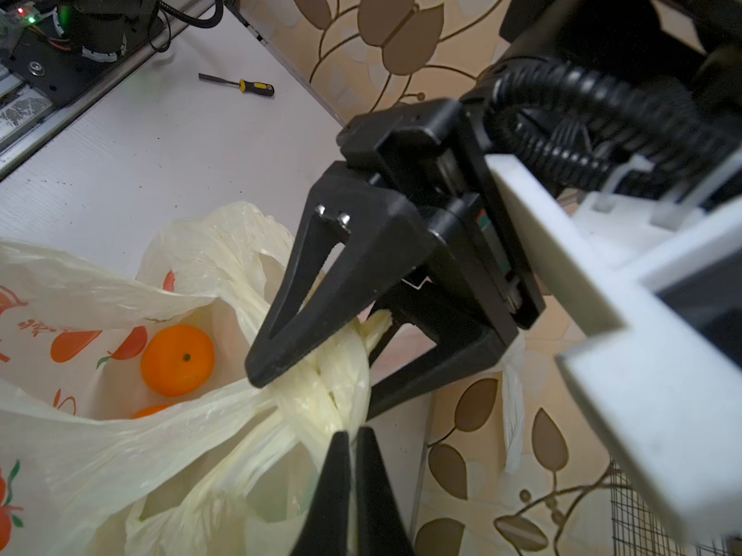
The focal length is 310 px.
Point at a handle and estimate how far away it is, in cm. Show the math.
Position in the image: (255, 87)
Endpoints: (239, 84), (274, 91)
Size in the image = √((274 - 239)² + (91 - 84)²) = 36 px
True size ≈ 6.2 cm
Distance from the camera = focal length · true size / size in the image = 310 · 6.2 / 36 = 53.4 cm
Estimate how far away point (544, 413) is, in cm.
51.7
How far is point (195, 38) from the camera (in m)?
0.51
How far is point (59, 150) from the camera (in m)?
0.37
